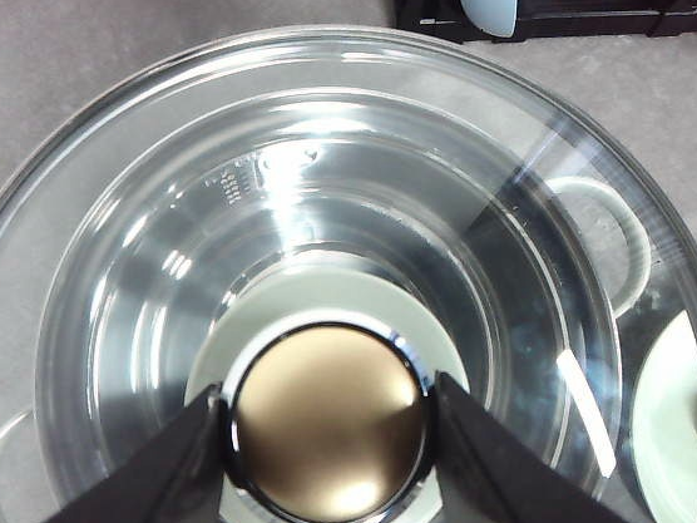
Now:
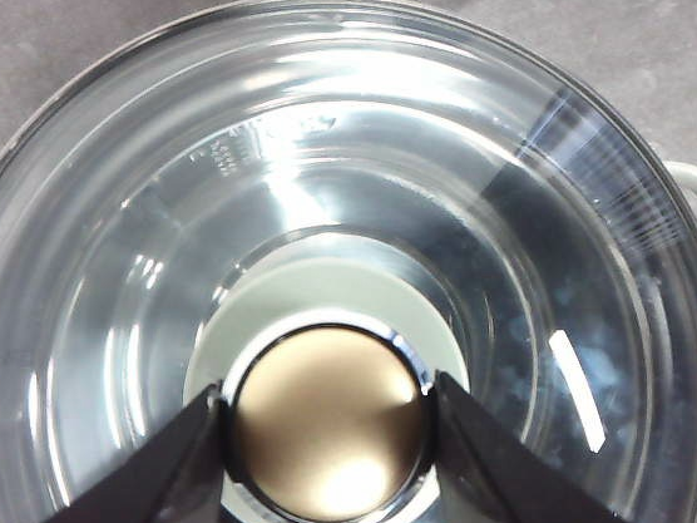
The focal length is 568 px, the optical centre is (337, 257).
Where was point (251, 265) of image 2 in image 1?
[253, 270]
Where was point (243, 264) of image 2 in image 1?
[246, 269]
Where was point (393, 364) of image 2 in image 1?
moved
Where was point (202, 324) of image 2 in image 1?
[213, 322]
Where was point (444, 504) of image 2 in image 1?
on the gripper
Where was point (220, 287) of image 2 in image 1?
[228, 292]
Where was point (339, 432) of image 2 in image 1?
moved
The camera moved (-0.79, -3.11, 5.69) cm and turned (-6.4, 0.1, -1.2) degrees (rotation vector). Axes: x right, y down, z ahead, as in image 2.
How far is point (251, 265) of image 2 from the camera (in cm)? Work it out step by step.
Same point in image 1: (253, 270)
Lens distortion: small
With the camera's turn undone = (253, 270) rotated by (6.4, -0.1, 1.2) degrees = (252, 205)
Shift in y = 205 - 265 = -60 px
Pixels from centre = 205 - 257 = -52 px
Depth = (focal length · move down - pixels from centre · move ahead) / shift = (568 · (-3.11) - (-52) · 5.69) / (-60) = (-1766.48 - (-295.88)) / (-60) = -1470.6 / (-60) = 24.5 cm
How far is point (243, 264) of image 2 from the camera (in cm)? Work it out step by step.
Same point in image 1: (246, 269)
Lens distortion: small
With the camera's turn undone = (246, 269) rotated by (6.4, -0.1, 1.2) degrees = (245, 203)
Shift in y = 203 - 264 = -61 px
Pixels from centre = 203 - 257 = -54 px
Depth = (focal length · move down - pixels from centre · move ahead) / shift = (568 · (-3.11) - (-54) · 5.69) / (-61) = (-1766.48 - (-307.26)) / (-61) = -1459.22 / (-61) = 23.9 cm
